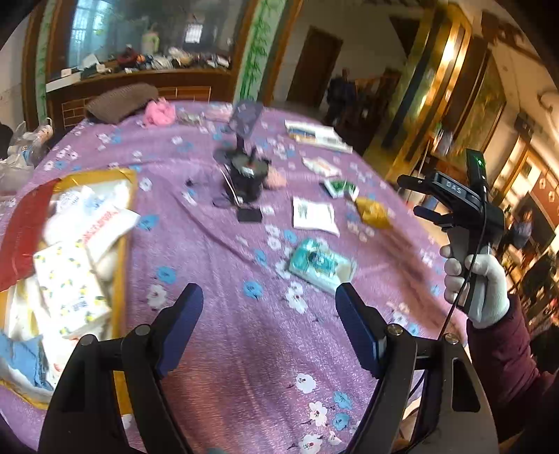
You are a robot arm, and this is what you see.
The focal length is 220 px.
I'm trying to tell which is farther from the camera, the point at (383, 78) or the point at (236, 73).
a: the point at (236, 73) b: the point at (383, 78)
b: the point at (383, 78)
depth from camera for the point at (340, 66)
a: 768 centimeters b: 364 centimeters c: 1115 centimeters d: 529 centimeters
b: 364 centimeters
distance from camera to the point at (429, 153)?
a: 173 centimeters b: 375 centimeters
a: 173 centimeters
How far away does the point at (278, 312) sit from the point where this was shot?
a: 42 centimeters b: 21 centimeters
b: 21 centimeters
